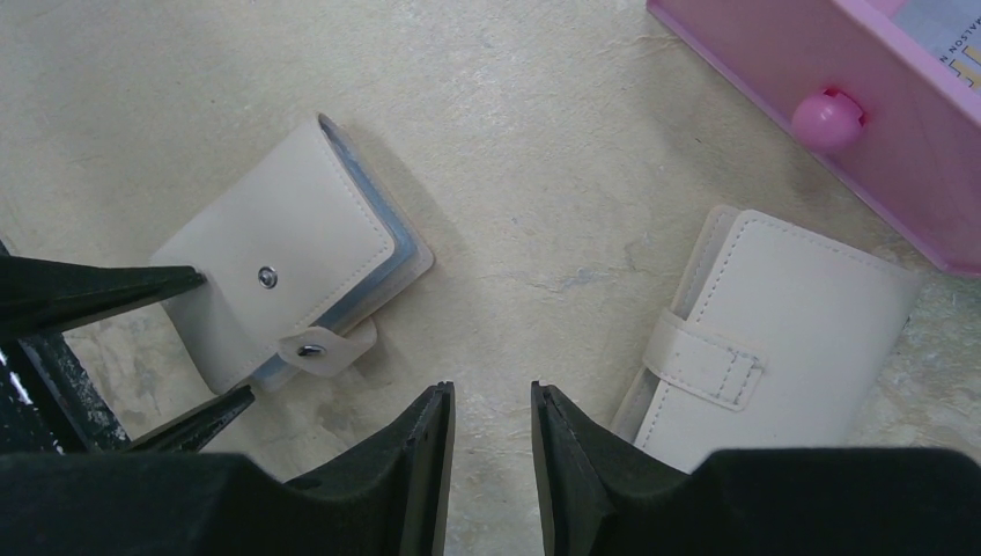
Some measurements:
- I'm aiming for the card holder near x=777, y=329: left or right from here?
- Right.
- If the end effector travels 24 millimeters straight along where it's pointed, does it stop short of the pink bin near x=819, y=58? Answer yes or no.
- Yes.
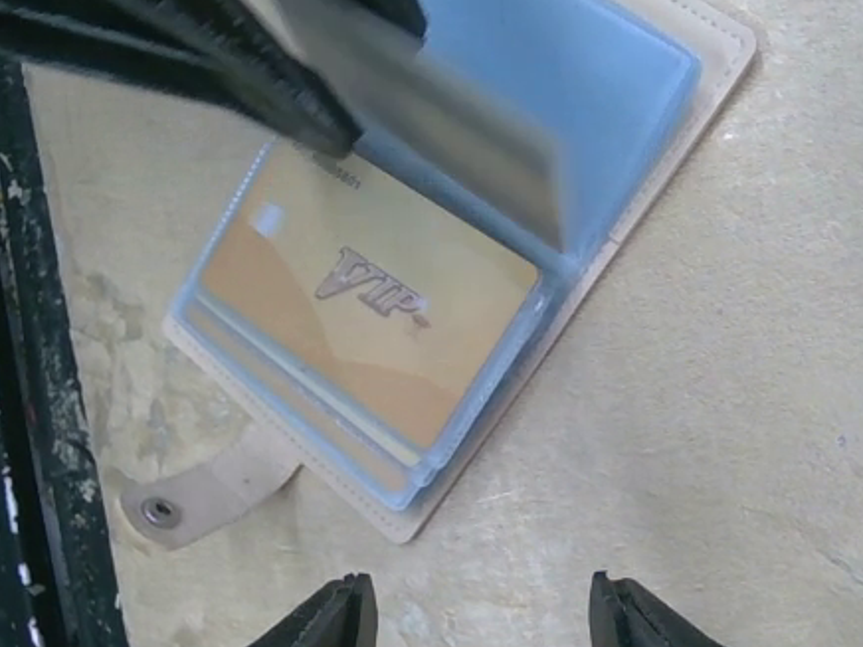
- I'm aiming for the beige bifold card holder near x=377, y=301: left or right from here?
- Left.
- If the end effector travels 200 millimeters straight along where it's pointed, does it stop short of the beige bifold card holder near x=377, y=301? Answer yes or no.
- No.
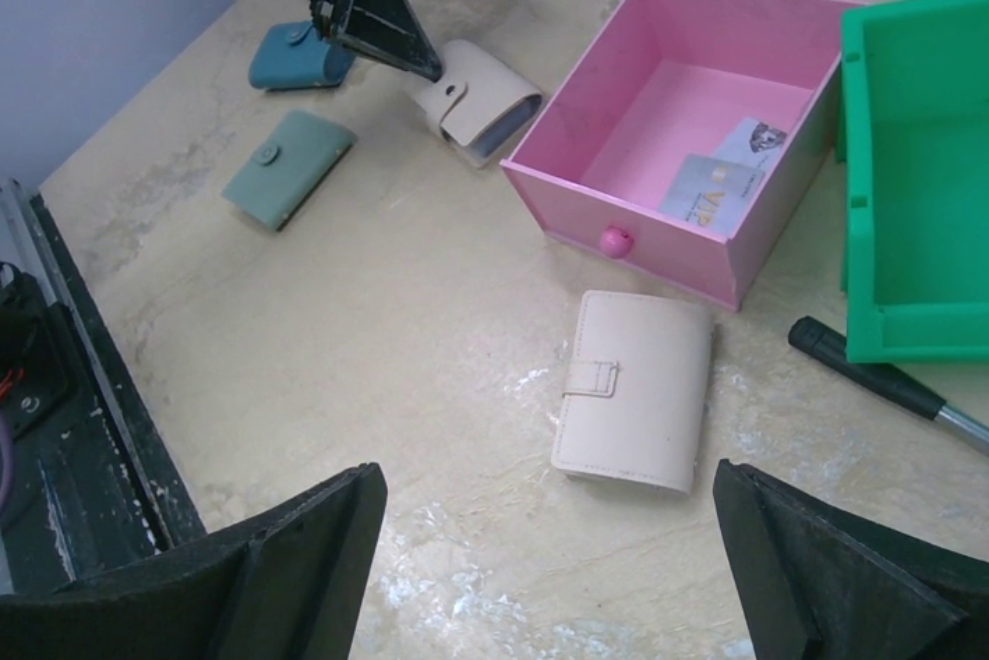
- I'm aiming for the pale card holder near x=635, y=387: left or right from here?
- Right.
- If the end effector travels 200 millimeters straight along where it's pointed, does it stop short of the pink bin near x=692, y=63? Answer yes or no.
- Yes.
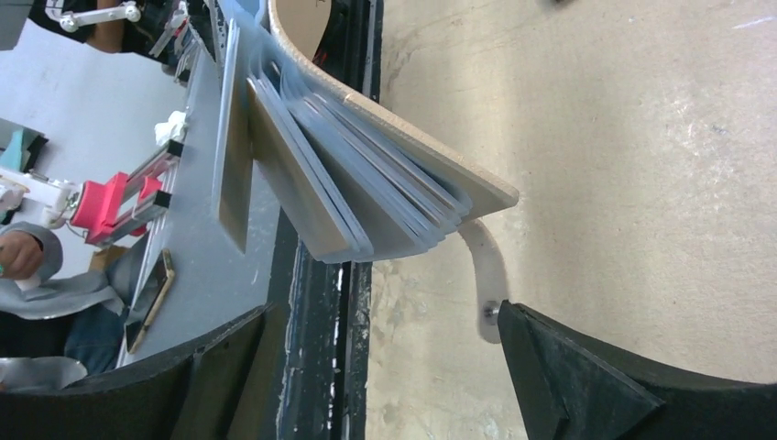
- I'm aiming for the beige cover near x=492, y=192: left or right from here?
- Right.
